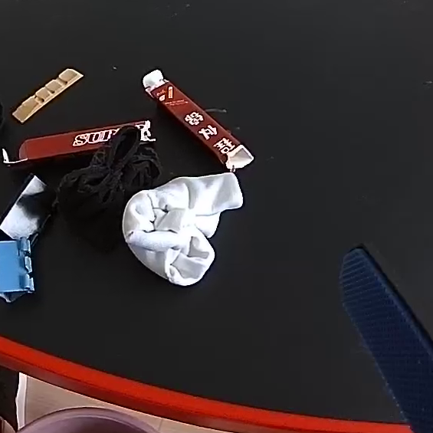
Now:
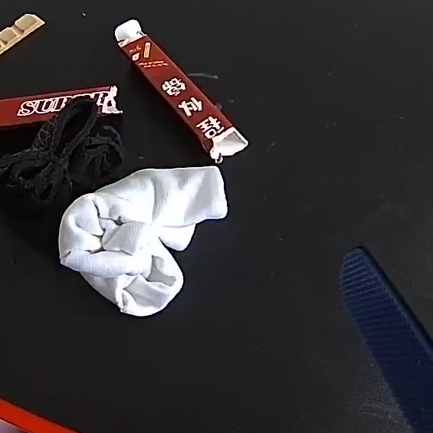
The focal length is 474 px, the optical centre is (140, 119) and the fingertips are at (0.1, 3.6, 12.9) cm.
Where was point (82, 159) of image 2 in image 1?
[131, 172]
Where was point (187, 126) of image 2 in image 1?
[206, 147]
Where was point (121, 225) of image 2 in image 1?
[167, 212]
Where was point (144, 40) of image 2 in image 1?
[167, 85]
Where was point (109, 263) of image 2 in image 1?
[160, 239]
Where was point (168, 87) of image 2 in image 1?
[189, 119]
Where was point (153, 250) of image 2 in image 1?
[191, 232]
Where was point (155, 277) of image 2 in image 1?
[193, 253]
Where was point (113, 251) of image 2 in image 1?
[163, 230]
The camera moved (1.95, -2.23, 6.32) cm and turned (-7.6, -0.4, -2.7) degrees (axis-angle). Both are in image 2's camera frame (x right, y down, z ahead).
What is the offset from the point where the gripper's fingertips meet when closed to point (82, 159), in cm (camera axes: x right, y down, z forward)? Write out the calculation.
Same point in image 1: (131, 172)
Lens distortion: small
With the camera's turn undone = (131, 172) rotated by (7.6, 0.4, 2.7) degrees = (133, 109)
Parallax in x = 133 - 82 = 51 px
Pixels from centre = 133 - 140 = -7 px
Depth = (focal length * move right - pixels from centre * move ahead) / parallax = (474 * 1.95 - (-7) * 6.32) / 51 = (924.3 - (-44.24)) / 51 = 968.54 / 51 = 19.0 cm
Right of the camera = (x - centre x) * depth / focal length = (82 - 140) * 19.0 / 474 = -2.3 cm
Down from the camera = (y - centre y) * depth / focal length = (159 - 119) * 19.0 / 474 = 1.6 cm
Offset = (right, down, depth) - fingertips = (-2.3, 1.6, 19.0) - (0.1, 3.6, 12.9) = (-2.4, -2.0, 6.1) cm
Between the fingers? no
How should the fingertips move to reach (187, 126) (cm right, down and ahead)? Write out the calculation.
Same point in image 1: (206, 147)
Lens distortion: small
With the camera's turn undone = (206, 147) rotated by (7.6, 0.4, 2.7) degrees = (210, 87)
Parallax in y = 87 - 126 = -39 px
Pixels from centre = 87 - 119 = -32 px
Depth = (focal length * move down - pixels from centre * move ahead) / parallax = (474 * (-2.23) - (-32) * 6.32) / (-39) = (-1057.02 - (-202.24)) / (-39) = -854.78 / (-39) = 21.9 cm
Right of the camera = (x - centre x) * depth / focal length = (187 - 140) * 21.9 / 474 = 2.2 cm
Down from the camera = (y - centre y) * depth / focal length = (126 - 119) * 21.9 / 474 = 0.3 cm
Offset = (right, down, depth) - fingertips = (2.2, 0.3, 21.9) - (0.1, 3.6, 12.9) = (2.1, -3.3, 9.0) cm
Between the fingers? no
